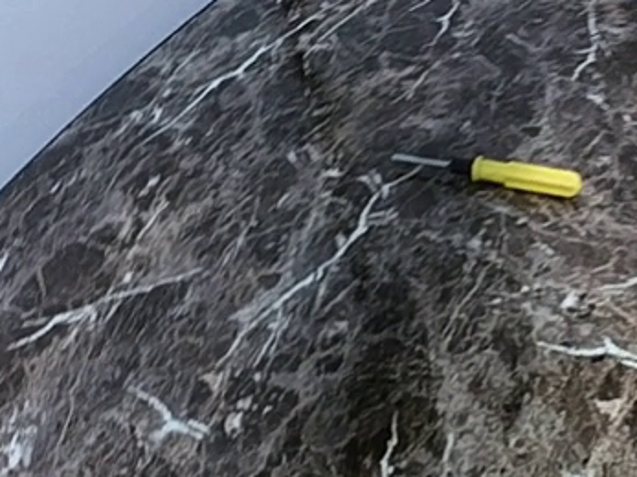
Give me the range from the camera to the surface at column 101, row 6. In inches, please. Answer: Approximately 26.7 in.
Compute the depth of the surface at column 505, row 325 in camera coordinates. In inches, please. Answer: Maybe 15.0 in.
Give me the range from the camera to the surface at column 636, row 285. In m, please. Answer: Maybe 0.377 m.
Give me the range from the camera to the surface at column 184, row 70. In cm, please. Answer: Somewhere near 67.4 cm.
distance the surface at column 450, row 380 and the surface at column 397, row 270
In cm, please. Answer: approx 9.4 cm
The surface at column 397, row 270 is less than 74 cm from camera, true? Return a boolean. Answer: true
